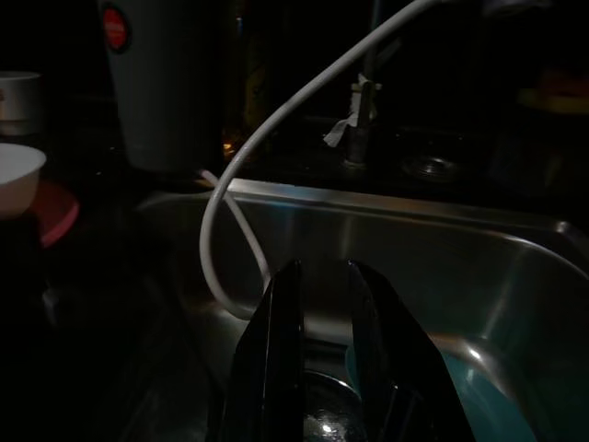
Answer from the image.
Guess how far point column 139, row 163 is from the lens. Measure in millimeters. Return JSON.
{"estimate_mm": 444}
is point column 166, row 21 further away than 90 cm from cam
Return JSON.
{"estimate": false}
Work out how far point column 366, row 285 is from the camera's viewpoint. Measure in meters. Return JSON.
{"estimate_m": 0.090}
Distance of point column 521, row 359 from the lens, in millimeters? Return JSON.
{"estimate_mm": 416}
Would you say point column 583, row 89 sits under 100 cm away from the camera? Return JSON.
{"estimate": true}
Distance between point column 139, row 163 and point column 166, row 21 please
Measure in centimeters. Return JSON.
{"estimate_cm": 16.3}
